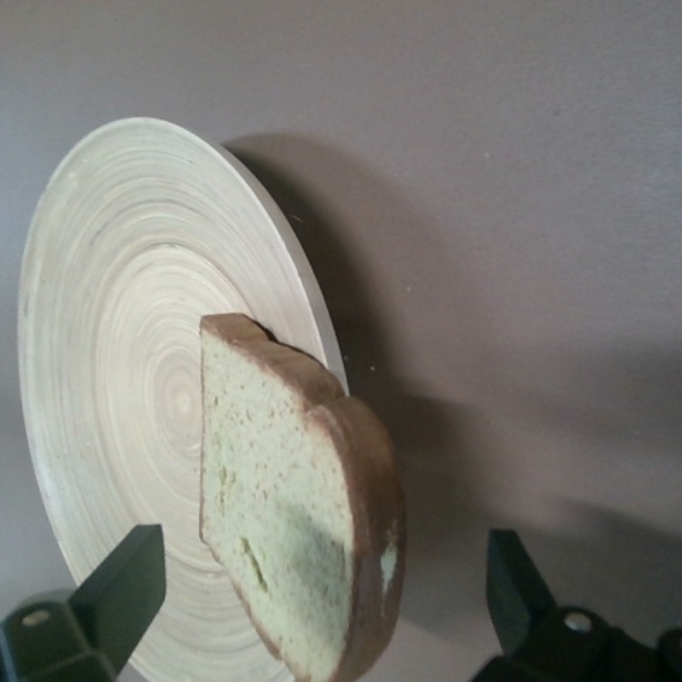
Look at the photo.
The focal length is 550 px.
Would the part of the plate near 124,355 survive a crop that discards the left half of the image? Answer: No.
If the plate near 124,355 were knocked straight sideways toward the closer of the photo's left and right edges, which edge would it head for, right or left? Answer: Left.
